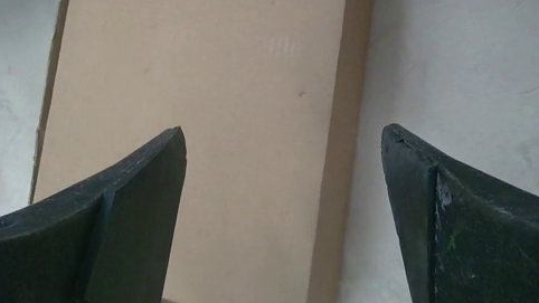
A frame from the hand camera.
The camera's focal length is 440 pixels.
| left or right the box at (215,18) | left |
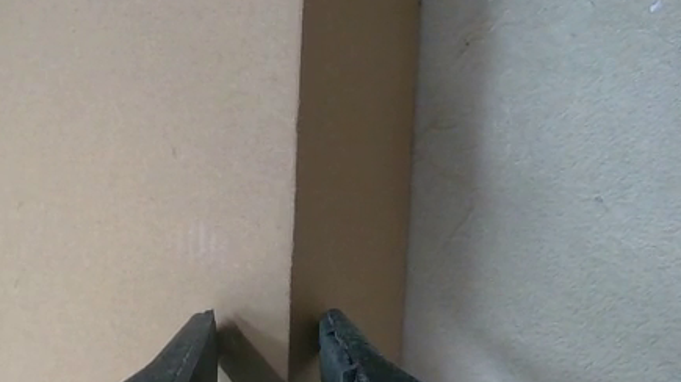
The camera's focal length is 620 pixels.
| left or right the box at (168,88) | left |
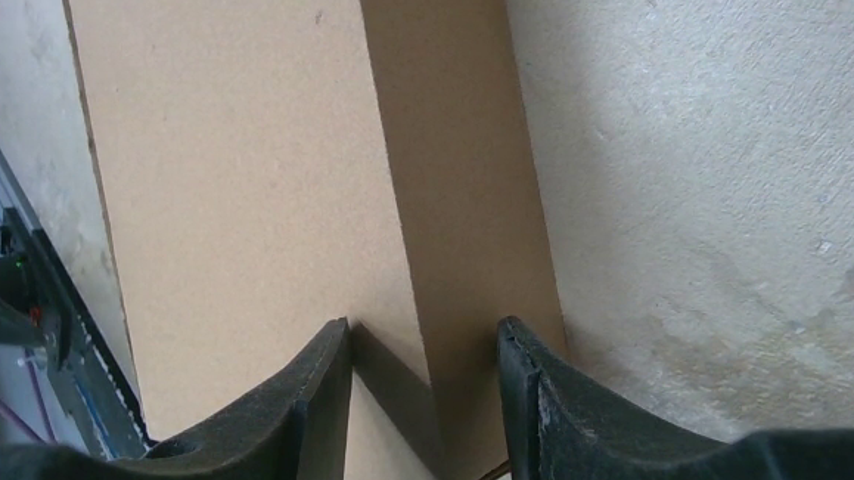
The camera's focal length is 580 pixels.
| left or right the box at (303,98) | left |
